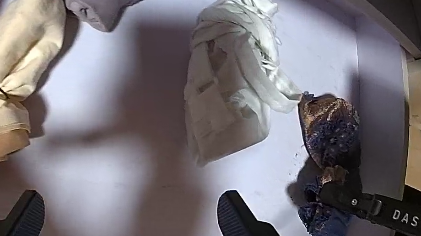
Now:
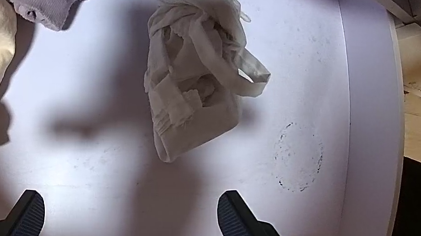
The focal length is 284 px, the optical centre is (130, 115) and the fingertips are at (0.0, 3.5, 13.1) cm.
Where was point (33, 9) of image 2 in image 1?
[86, 7]
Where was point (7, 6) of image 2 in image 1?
out of view
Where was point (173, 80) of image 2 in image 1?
[217, 89]
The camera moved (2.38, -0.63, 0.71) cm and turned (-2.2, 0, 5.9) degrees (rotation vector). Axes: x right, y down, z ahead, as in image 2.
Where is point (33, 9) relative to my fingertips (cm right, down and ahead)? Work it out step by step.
Match in image 1: (86, 7)
Lens distortion: too large to triangulate
Estimated depth ≈ 16.6 cm
Right of the camera ≈ -6.3 cm
Down from the camera ≈ -6.8 cm
From the fingertips = (right, down, depth) − fingertips = (-6.3, -6.8, 16.6) − (0.0, 3.5, 13.1) = (-6.3, -10.3, 3.5) cm
Is that point where the fingertips would close? no
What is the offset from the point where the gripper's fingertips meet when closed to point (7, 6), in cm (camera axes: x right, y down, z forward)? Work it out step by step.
Match in image 1: out of view, so can't triangulate
Estimated depth ≈ 15.8 cm
Right of the camera ≈ -7.8 cm
Down from the camera ≈ -6.9 cm
From the fingertips = (right, down, depth) − fingertips = (-7.8, -6.9, 15.8) − (0.0, 3.5, 13.1) = (-7.8, -10.4, 2.7) cm
Is that point where the fingertips would close? no
